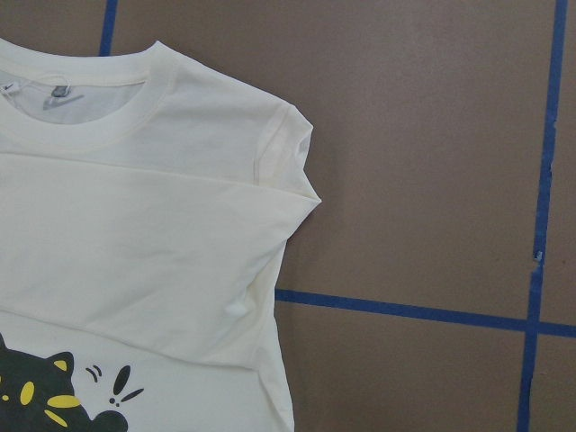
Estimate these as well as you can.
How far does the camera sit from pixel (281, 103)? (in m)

I'd estimate 0.368 metres.

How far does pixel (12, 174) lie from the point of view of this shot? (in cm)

Maybe 37.1 centimetres.

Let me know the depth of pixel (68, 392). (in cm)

34.8 centimetres, roughly.

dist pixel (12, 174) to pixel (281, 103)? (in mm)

Looks like 249 millimetres.

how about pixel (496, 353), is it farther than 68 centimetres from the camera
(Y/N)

N

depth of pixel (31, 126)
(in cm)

It's about 37.6 centimetres away.

